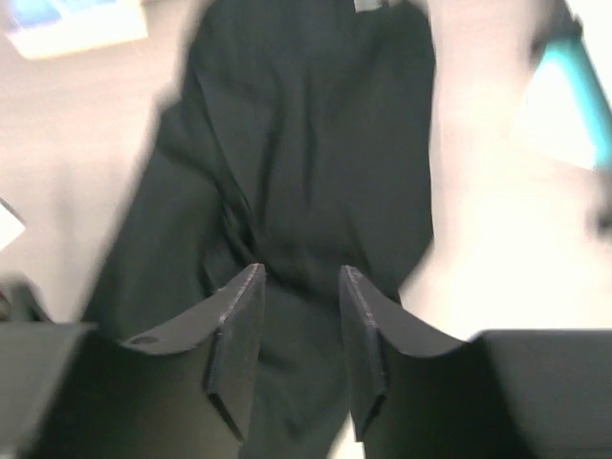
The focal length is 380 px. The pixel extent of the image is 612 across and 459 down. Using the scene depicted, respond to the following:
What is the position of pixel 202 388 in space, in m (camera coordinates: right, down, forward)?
(-0.018, 0.028, 0.065)

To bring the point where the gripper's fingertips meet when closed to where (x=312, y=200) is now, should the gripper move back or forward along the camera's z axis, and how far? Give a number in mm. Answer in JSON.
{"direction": "forward", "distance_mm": 153}

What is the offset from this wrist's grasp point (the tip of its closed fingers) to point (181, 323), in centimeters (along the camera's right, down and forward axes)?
(-2.6, 0.4, -6.3)

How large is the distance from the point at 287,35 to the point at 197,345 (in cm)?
31.9

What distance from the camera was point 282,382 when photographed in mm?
300

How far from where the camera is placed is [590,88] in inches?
10.84

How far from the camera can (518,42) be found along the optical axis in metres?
0.294

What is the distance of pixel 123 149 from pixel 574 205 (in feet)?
1.275

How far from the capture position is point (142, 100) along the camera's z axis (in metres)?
0.360

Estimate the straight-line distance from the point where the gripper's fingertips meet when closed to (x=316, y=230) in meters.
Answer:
0.152

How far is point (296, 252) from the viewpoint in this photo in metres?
0.300

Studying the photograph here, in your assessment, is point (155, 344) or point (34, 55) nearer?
point (155, 344)

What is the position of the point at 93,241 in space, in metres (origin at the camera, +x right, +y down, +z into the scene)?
(-0.205, 0.012, 0.356)

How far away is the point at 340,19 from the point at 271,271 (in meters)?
0.215

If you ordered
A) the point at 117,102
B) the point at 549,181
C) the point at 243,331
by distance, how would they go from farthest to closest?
the point at 117,102 → the point at 549,181 → the point at 243,331

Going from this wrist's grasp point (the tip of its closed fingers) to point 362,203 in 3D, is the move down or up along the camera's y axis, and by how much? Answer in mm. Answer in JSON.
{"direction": "up", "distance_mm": 38}

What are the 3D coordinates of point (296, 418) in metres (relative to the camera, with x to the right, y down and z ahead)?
(-0.008, 0.150, 0.295)

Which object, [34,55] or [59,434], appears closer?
[59,434]

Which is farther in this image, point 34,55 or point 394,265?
point 34,55

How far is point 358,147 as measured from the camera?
0.984 ft

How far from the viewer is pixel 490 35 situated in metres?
0.299

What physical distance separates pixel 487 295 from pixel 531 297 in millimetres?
30

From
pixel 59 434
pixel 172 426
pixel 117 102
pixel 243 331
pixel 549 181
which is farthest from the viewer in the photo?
pixel 117 102

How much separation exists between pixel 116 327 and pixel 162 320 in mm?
45

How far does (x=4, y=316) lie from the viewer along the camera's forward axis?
24.2cm

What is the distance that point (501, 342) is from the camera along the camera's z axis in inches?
1.36

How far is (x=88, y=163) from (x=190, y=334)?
35.7 centimetres
